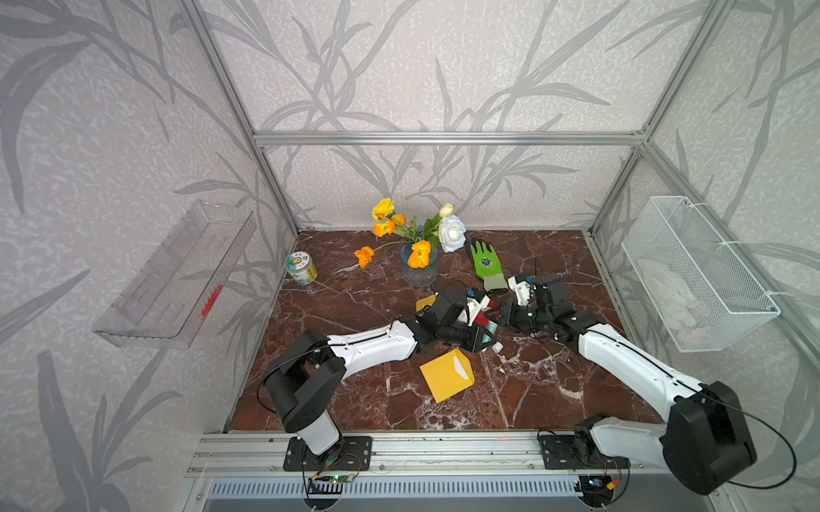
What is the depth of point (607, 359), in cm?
54.1
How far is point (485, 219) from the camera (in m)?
1.25
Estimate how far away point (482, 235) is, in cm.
121.8
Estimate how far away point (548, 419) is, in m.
0.81
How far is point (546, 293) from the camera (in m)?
0.66
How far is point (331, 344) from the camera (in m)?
0.49
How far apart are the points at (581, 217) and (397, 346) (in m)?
0.98
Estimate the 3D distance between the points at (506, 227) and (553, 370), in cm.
59.4
